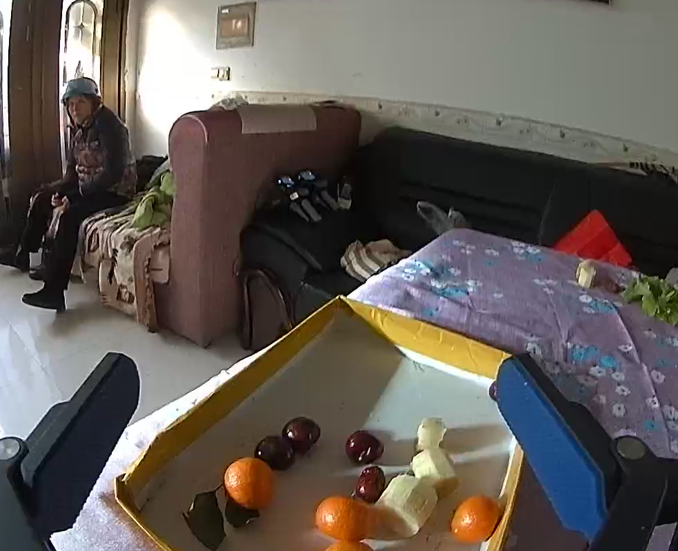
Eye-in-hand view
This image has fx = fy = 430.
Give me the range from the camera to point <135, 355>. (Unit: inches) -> 59.1
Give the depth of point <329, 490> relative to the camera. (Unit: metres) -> 0.280
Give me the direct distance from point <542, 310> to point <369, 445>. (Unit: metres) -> 0.387
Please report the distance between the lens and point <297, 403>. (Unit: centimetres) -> 35.7
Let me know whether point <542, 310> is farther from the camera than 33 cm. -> Yep.
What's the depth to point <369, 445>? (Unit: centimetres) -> 30.0
